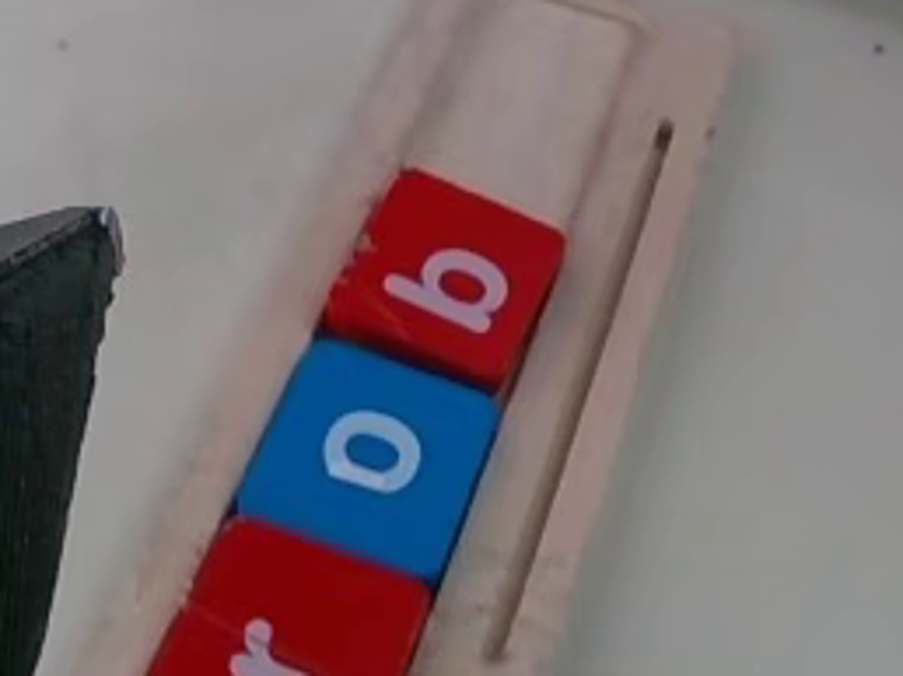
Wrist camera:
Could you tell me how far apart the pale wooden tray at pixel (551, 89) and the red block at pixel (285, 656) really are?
Around 12 centimeters
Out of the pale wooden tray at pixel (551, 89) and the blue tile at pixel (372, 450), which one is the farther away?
The pale wooden tray
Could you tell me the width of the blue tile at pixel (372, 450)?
Around 3 centimeters
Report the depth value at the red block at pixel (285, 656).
Around 18 centimeters
